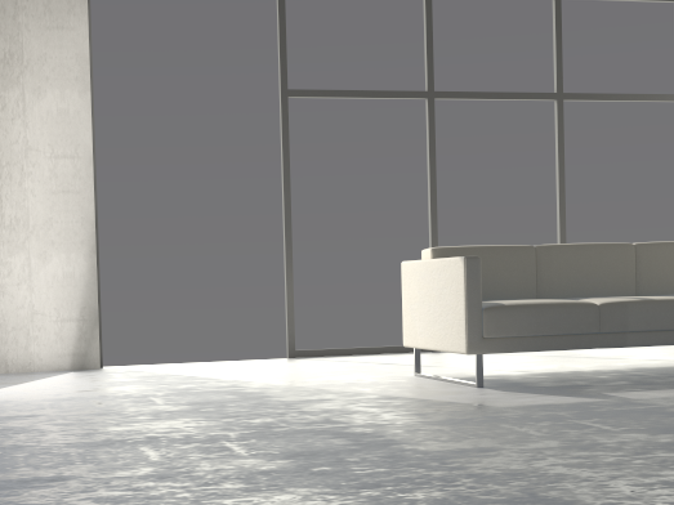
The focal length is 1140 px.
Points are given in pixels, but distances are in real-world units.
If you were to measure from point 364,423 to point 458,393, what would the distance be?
1.06 metres

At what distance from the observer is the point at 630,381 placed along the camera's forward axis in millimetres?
5263

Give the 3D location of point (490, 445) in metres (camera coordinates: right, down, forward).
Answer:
(0.45, 0.57, 3.36)

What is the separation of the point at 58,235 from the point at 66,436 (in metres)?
3.33

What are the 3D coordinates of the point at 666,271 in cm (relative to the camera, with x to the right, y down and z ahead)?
(172, 10, 612)

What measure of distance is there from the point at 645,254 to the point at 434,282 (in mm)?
1303

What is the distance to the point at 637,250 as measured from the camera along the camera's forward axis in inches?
239

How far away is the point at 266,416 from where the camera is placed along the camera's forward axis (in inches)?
166

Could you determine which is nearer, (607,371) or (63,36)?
(607,371)

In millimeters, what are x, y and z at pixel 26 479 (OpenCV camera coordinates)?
(-807, 591, 2898)

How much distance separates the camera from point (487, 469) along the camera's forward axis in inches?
115

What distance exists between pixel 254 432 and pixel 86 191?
11.8 ft

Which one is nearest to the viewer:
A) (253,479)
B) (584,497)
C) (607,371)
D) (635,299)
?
(584,497)

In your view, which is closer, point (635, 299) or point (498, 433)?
point (498, 433)

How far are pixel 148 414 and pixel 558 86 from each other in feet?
15.6

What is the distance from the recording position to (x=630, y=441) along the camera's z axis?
133 inches

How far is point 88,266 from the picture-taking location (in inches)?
274

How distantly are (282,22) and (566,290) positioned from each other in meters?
2.80

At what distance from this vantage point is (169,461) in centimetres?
316

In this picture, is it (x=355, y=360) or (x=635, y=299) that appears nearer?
(x=635, y=299)

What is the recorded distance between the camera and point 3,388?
573 cm

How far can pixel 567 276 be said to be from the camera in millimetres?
5942

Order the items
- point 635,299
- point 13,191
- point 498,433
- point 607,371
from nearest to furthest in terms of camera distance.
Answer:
1. point 498,433
2. point 635,299
3. point 607,371
4. point 13,191
